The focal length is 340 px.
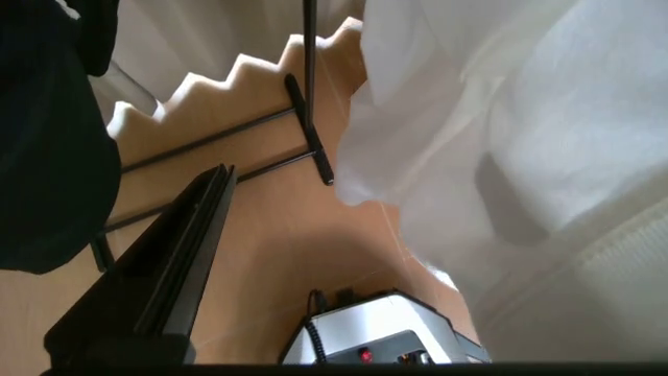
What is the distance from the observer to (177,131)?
113.6 cm

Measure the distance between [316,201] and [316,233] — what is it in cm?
10.7

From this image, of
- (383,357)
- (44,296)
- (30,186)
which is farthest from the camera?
(44,296)

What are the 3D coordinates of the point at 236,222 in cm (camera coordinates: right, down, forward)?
(-30.1, 11.5, 110.2)

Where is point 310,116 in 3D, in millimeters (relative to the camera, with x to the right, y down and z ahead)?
(-58, -212, 1022)

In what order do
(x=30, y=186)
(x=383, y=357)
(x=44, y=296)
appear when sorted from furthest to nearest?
(x=44, y=296) → (x=383, y=357) → (x=30, y=186)

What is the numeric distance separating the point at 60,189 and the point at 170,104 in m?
0.835

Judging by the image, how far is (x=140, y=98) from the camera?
1008 mm

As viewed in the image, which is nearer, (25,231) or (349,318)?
(25,231)

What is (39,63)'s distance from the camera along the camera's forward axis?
1.157 ft

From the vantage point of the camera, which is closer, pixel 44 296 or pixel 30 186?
pixel 30 186

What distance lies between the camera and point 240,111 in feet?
3.819

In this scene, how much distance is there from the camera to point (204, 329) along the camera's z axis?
1.035 metres

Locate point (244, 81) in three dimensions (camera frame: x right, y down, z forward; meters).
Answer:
(-0.295, -0.366, 1.183)

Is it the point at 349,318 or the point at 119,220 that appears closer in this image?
the point at 349,318

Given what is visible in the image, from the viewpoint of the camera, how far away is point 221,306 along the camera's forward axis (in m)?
1.057

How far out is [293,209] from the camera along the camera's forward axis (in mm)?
1127

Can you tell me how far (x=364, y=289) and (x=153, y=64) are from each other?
915 millimetres

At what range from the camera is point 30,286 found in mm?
1032

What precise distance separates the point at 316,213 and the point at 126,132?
0.683 meters

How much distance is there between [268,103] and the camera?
3.856 feet

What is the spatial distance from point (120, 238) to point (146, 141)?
32.3cm

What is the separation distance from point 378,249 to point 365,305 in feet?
1.017
